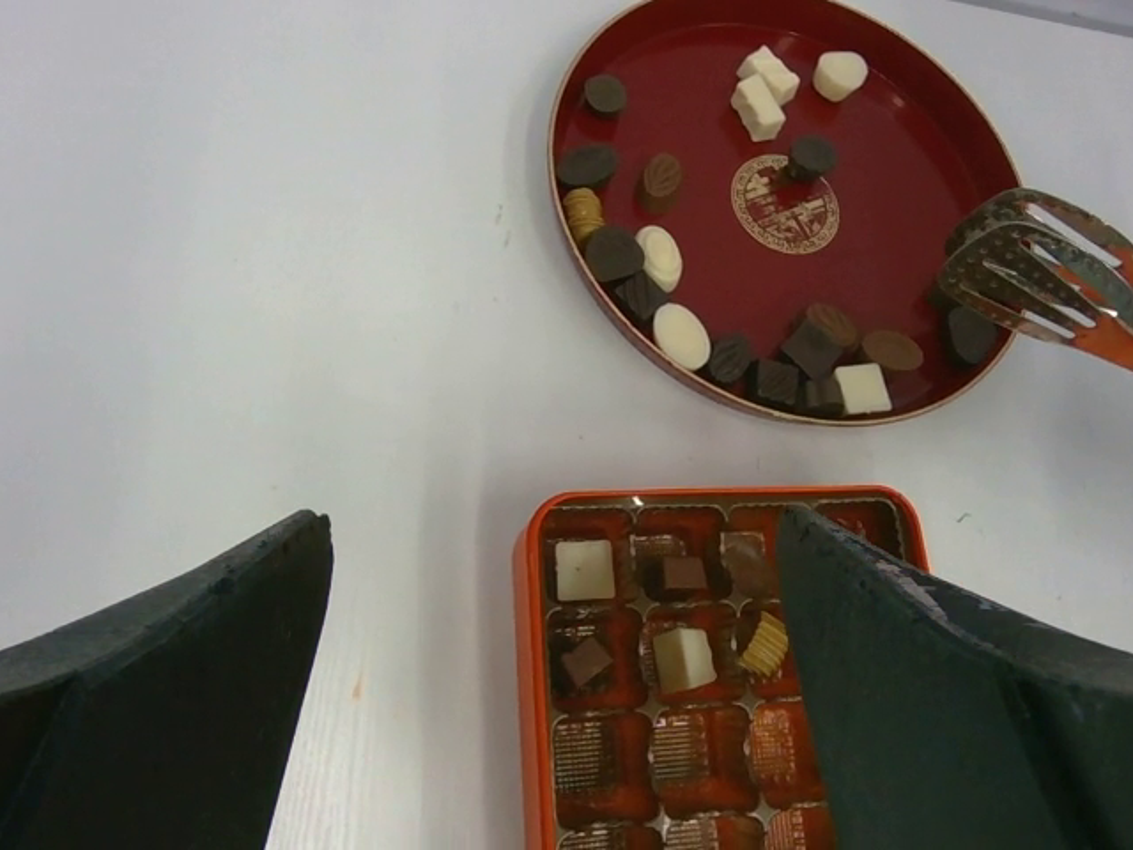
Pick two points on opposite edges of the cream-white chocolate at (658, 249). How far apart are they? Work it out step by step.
Real size ~ 3.8 cm
Edge pixels: (652, 226), (670, 291)
Apparent size = sqrt((670 - 652)**2 + (291 - 226)**2) = 67 px
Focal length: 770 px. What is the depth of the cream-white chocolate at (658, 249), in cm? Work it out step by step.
Distance = focal length * real size / apparent size = 770 * 3.8 / 67 = 43.7 cm
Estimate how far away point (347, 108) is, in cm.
43.5
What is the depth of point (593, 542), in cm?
35.1
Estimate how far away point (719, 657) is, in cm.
34.7
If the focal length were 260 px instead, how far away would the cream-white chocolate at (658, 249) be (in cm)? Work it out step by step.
Distance = focal length * real size / apparent size = 260 * 3.8 / 67 = 14.7 cm
